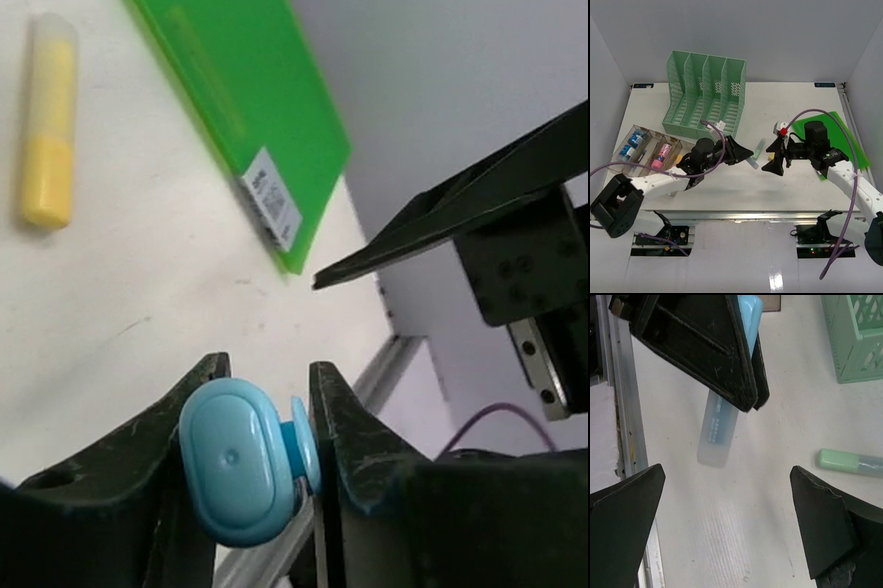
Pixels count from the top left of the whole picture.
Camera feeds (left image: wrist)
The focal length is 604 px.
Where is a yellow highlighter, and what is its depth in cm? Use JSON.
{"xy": [47, 146], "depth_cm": 28.9}
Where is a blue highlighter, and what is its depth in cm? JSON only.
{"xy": [246, 459], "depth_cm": 8.4}
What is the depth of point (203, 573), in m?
0.112
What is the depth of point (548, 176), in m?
0.185
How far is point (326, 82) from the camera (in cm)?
67.9
